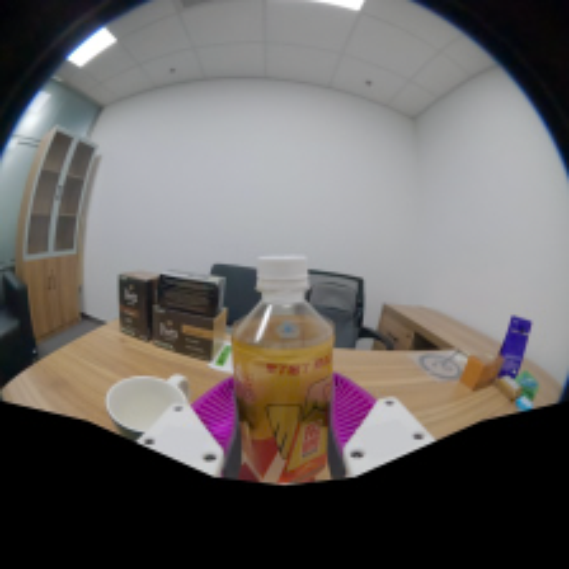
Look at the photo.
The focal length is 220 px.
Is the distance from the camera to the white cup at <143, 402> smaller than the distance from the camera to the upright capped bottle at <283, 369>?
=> No.
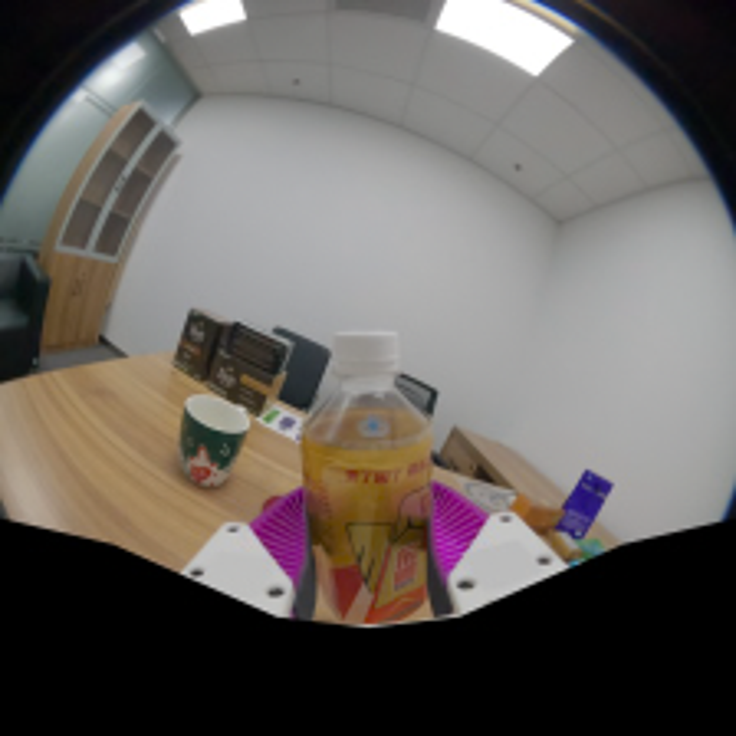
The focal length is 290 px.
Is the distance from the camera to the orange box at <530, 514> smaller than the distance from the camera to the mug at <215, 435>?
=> No.
